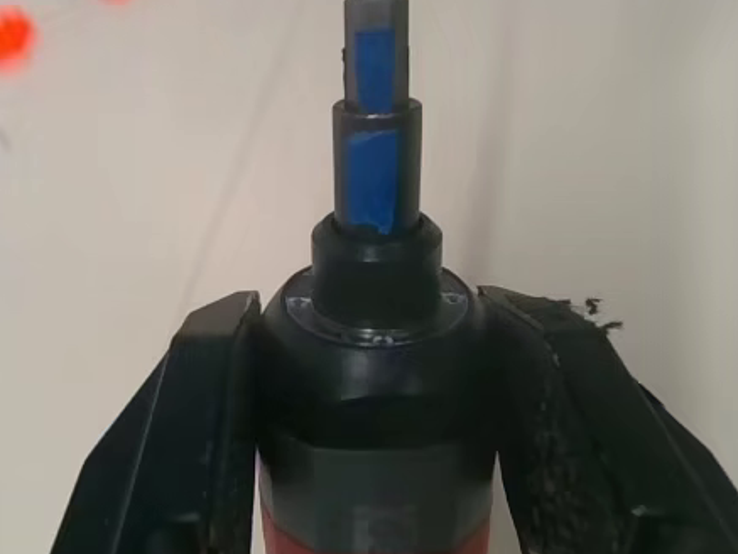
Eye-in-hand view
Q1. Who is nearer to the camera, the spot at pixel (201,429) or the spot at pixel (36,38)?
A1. Going with the spot at pixel (201,429).

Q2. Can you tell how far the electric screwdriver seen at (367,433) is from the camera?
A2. The camera is 3.0 in from the electric screwdriver seen at (367,433).

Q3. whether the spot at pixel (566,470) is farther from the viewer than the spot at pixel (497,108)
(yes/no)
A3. No

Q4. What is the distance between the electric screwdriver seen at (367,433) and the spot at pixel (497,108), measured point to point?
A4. That's roughly 8.3 in.

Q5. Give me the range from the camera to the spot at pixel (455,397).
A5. The spot at pixel (455,397) sits about 3.1 in away.

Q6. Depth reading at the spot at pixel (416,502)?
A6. It's 3.2 in away.

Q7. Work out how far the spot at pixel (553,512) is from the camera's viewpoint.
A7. Roughly 2.9 in.

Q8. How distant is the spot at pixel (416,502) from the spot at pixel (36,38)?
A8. It's about 19.3 in.

